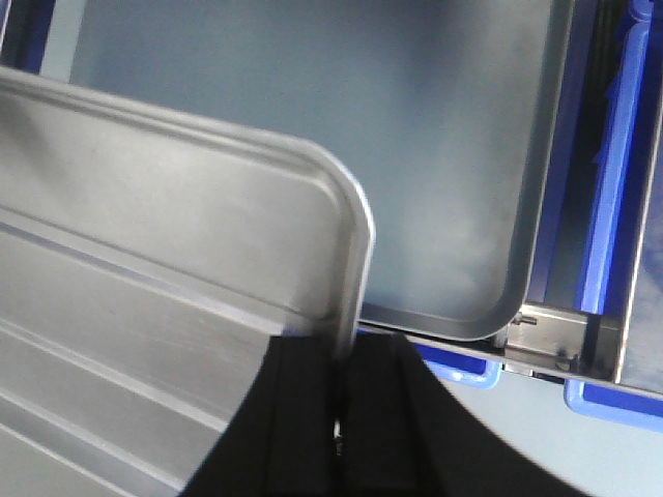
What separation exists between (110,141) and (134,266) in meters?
0.038

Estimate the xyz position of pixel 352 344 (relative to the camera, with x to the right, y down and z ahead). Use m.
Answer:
(0.005, 0.025, 0.111)

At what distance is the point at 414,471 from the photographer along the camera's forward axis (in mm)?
74

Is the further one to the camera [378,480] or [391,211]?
[391,211]

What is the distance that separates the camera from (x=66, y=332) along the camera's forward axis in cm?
17.2

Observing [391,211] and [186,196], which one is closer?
[186,196]

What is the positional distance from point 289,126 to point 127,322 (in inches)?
7.83

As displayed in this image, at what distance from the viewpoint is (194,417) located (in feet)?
0.518

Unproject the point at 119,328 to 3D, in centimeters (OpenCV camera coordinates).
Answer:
(-6.6, 3.0, 16.0)

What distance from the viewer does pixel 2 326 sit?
185 mm

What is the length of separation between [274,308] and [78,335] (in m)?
0.078

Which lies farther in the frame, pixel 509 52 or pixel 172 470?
pixel 509 52

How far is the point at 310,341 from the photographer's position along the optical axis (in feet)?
0.355

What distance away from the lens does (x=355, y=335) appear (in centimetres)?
11.4

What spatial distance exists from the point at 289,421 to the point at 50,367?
0.449 ft

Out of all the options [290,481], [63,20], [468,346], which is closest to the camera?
[290,481]

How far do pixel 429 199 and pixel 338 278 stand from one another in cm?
18.4

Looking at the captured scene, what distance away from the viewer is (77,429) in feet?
0.599

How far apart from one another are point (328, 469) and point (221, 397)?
0.088 meters

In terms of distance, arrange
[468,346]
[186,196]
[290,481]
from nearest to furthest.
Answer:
[290,481], [186,196], [468,346]

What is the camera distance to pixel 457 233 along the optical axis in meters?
0.294

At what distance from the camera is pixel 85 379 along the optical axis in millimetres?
174

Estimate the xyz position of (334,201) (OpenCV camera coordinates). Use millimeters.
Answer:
(1, -7, 126)
